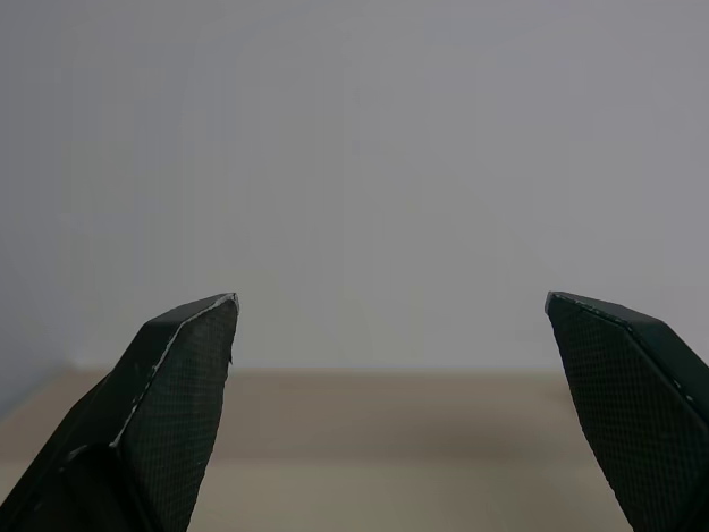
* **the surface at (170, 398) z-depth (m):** 0.067
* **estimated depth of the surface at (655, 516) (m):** 0.066
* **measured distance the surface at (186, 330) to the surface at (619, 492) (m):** 0.079
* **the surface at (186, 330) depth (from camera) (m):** 0.075
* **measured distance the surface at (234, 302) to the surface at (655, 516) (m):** 0.087
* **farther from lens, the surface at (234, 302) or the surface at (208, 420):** surface at (234, 302)
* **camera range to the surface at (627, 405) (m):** 0.073
